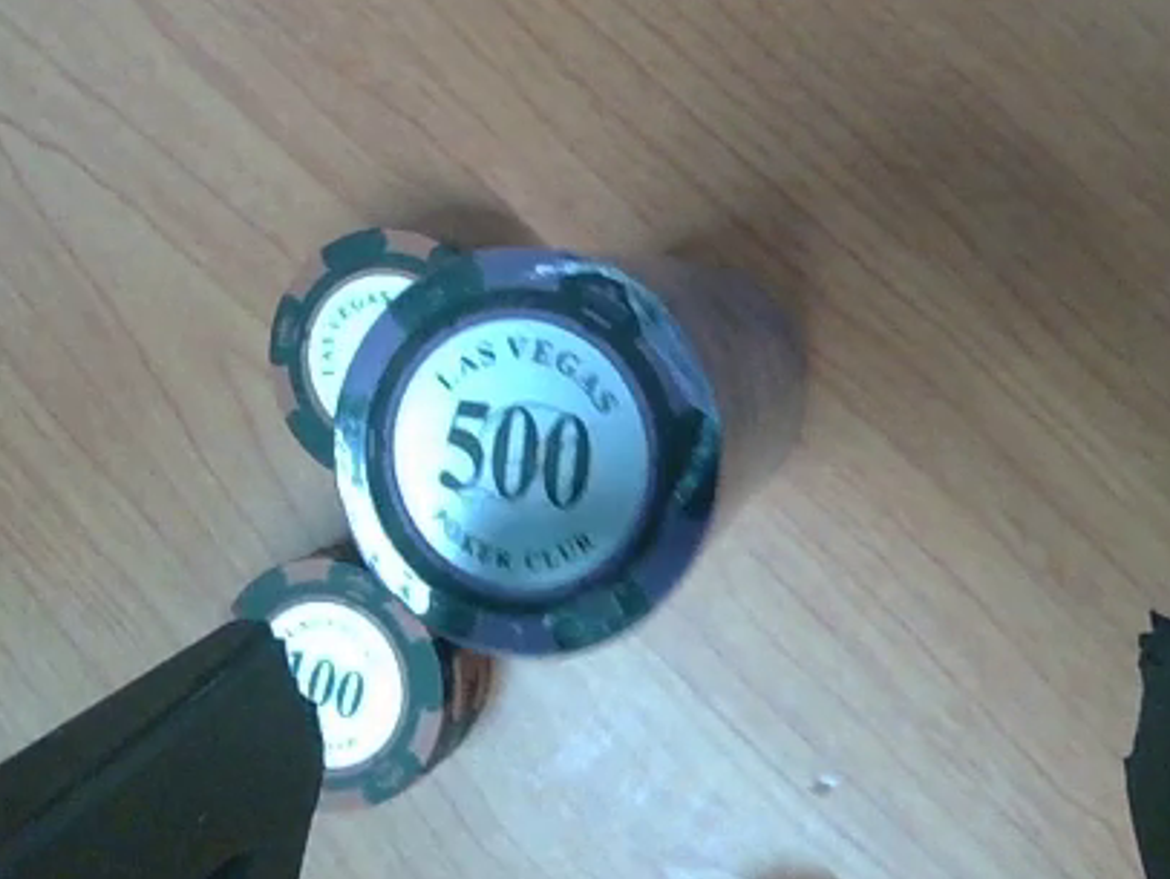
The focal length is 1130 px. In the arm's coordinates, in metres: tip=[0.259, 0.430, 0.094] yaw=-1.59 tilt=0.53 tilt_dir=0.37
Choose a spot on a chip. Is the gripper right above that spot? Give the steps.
Chip: pixel (399, 695)
Where the gripper would land: (829, 521)
Offset right in the image ≈ -0.064 m
Offset up in the image ≈ -0.028 m
Image right, in the arm's axes = (cos(yaw), sin(yaw)) = (cos(-1.59), sin(-1.59)) = (-0.019, -1.000)
Image up, in the arm's axes = (-sin(yaw), cos(yaw)) = (1.000, -0.019)
Move = offset right × image right + offset up × image up = -0.064 × (-0.019, -1.000) + (-0.028) × (1.000, -0.019) = (-0.027, 0.065) m
Goal = tip + move = (0.259, 0.430) + (-0.027, 0.065) = (0.232, 0.495) m
Distance to move = √((-0.027)² + 0.065²) = 0.070 m
Lined up (within 0.02 m)? 0.070 ≥ 0.02, so no
